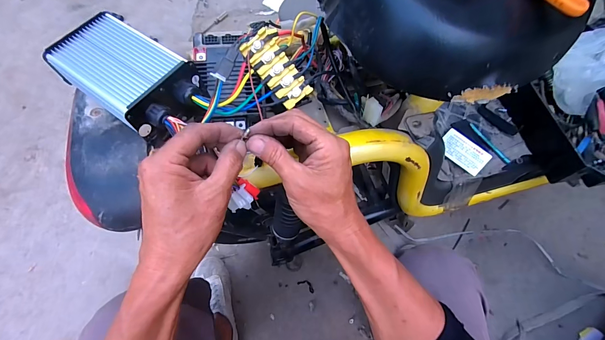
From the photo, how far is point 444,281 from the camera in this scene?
1.145ft

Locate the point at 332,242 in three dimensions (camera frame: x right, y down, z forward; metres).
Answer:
(0.029, 0.071, 0.294)

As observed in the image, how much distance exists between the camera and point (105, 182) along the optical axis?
32.2 centimetres

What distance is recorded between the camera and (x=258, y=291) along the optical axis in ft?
2.728

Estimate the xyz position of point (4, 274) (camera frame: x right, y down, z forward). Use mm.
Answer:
(-827, 291, 832)

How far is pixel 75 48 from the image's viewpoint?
35.9 cm

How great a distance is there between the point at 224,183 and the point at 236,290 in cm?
67.1

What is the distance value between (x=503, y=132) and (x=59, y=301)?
114.7 centimetres

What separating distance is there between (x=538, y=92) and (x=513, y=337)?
1.908 ft

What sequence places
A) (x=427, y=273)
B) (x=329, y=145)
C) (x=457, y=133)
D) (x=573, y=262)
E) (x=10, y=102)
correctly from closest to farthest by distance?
(x=329, y=145) → (x=427, y=273) → (x=457, y=133) → (x=573, y=262) → (x=10, y=102)

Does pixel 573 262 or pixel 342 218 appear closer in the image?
pixel 342 218

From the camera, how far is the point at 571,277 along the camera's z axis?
0.783 meters

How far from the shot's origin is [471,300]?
34.5 centimetres

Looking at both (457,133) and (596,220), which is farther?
(596,220)

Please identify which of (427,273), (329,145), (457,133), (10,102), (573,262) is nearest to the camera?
(329,145)

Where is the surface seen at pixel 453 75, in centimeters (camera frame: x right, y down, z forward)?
(13.1, -8.3, 26.1)

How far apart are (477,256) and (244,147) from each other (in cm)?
81.7

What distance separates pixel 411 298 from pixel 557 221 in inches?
33.57

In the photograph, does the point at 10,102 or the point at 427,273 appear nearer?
the point at 427,273

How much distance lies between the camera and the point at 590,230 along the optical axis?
2.770 feet

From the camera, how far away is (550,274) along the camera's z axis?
2.572 ft

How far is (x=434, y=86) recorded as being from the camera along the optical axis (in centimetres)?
26.9

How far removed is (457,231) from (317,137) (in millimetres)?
769
